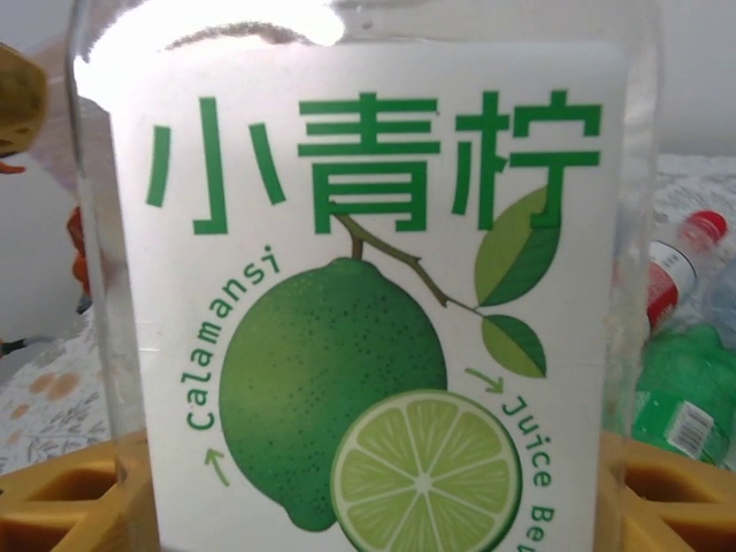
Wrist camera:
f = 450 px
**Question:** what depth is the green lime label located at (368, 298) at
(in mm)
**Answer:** ~51 mm

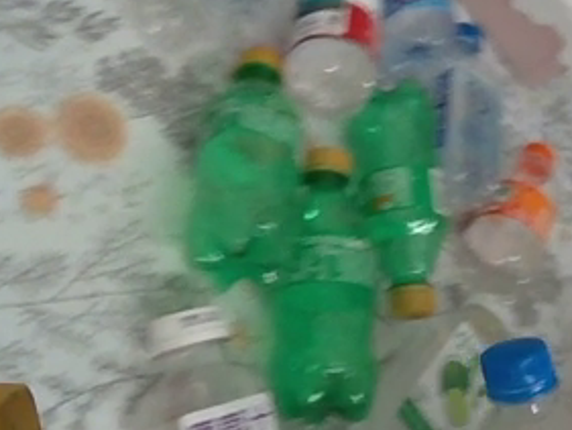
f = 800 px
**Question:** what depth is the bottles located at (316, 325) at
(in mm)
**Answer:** ~449 mm

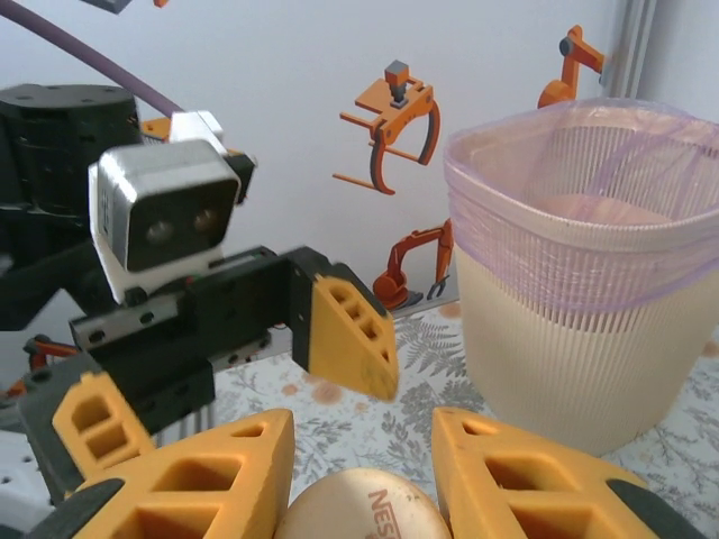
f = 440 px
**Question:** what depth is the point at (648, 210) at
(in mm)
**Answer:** ~485 mm

